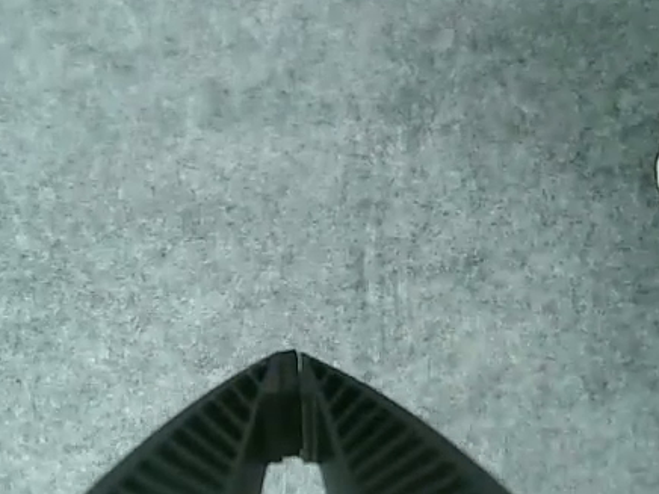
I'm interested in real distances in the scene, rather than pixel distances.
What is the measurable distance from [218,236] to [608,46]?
158 millimetres

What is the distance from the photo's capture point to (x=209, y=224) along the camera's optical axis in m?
0.267

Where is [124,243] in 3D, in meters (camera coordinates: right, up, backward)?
(-0.082, 0.001, -0.273)

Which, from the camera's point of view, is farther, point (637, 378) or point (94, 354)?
point (94, 354)

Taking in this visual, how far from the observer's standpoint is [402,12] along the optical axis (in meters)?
0.248

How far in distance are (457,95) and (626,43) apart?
0.196ft

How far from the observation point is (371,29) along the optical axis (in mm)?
250

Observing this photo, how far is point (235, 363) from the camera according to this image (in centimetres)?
27.0

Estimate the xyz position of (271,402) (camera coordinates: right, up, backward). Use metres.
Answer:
(-0.010, -0.027, -0.119)

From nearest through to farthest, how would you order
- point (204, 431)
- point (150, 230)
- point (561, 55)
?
point (204, 431)
point (561, 55)
point (150, 230)

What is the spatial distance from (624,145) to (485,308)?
75mm

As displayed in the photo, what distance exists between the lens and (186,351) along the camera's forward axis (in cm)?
27.3

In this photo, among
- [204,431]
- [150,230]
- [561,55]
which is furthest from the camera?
[150,230]

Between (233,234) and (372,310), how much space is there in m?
0.061

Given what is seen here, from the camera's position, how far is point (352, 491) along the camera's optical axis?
95mm

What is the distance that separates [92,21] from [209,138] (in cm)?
6.5

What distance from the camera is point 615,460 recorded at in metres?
0.250

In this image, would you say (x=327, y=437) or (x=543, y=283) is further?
(x=543, y=283)

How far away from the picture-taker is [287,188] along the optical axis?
0.260 metres

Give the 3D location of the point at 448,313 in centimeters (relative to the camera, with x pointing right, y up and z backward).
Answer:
(4.5, -2.5, -25.5)

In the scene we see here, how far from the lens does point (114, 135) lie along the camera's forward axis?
27.0 centimetres

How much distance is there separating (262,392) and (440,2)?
0.584 feet

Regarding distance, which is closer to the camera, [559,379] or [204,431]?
[204,431]
